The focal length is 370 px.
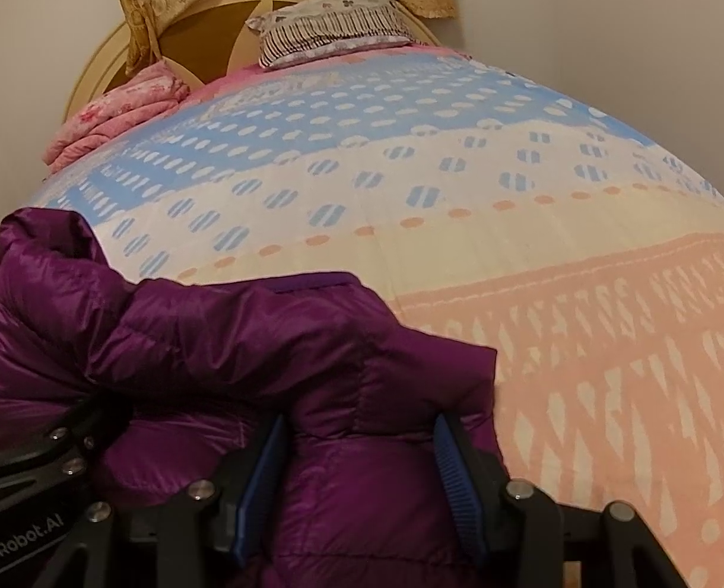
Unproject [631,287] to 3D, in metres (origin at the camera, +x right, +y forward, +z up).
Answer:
(0.144, 0.159, 0.007)

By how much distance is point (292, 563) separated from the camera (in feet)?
0.258

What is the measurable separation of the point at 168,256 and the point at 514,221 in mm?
241

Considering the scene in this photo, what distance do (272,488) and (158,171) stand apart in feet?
1.577

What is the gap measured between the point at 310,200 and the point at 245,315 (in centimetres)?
18.0

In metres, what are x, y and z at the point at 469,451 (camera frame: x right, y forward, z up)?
(0.028, 0.085, -0.040)

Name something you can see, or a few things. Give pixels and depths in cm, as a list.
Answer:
- jacket (226,352): 10.0 cm

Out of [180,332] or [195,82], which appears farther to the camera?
[195,82]

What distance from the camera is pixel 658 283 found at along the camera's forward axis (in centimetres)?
15.7

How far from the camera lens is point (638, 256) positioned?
17.5 cm

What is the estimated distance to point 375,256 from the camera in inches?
8.16

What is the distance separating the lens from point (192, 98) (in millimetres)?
1015

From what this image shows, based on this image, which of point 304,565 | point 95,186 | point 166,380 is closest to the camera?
point 304,565

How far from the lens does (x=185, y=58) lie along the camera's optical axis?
1.180 m

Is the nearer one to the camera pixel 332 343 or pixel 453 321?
pixel 332 343

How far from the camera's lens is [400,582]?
0.075 meters

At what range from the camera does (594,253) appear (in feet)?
0.598

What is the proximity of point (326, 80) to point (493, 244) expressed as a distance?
2.104ft
